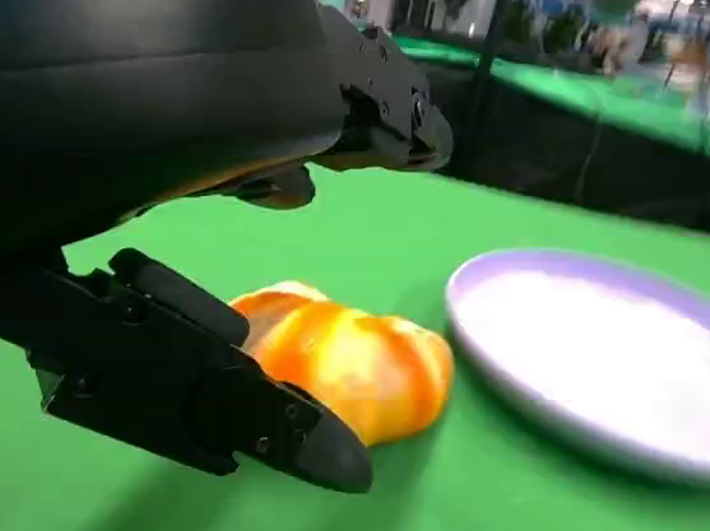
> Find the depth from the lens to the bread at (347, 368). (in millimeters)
179
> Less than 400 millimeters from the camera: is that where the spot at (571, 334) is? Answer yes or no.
yes
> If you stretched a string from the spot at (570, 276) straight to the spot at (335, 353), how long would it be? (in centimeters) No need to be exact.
24
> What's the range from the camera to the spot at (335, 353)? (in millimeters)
181
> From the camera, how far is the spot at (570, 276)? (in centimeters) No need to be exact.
36
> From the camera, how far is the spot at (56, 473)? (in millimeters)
173
